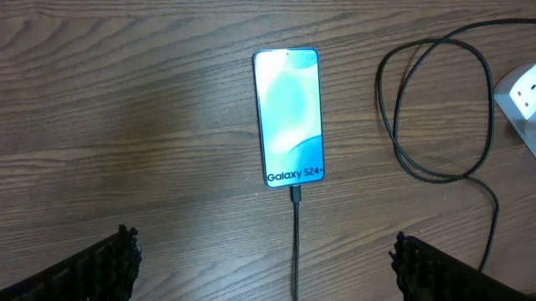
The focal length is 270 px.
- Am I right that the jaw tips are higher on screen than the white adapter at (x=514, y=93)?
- No
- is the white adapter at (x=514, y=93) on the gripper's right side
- Yes
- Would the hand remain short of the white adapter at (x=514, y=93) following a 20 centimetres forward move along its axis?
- Yes
